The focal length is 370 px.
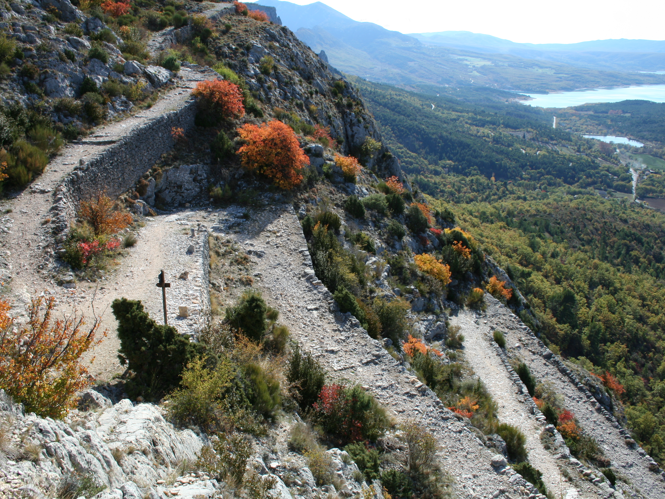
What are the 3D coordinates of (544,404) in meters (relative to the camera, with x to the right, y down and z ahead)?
(8.28, 6.07, 14.46)

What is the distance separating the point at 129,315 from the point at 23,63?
13206mm

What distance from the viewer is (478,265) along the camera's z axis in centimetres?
2254

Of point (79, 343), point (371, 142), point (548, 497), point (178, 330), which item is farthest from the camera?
point (371, 142)

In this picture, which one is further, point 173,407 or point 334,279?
point 334,279

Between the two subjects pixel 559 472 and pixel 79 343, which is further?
pixel 559 472

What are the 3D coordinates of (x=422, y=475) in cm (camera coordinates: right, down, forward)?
(178, 450, 733)

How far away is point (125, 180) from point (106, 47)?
866 cm

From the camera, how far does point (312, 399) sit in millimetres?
8190

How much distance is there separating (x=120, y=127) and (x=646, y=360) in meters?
71.7

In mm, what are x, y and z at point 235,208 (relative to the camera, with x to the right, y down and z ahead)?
(-3985, -1667, 15087)

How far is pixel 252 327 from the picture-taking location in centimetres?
918

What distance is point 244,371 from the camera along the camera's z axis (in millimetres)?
7455

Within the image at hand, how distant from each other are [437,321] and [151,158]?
1387 centimetres

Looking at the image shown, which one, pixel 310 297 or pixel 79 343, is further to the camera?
pixel 310 297

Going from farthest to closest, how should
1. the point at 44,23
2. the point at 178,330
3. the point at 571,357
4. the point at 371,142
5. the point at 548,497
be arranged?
the point at 571,357, the point at 371,142, the point at 44,23, the point at 548,497, the point at 178,330

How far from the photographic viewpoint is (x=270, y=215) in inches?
592

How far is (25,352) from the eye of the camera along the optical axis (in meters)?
4.85

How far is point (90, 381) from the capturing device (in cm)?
578

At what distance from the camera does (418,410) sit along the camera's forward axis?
879 cm

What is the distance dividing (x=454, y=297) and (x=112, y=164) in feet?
54.0

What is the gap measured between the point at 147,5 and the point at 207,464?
33.5 meters

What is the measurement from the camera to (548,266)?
220ft
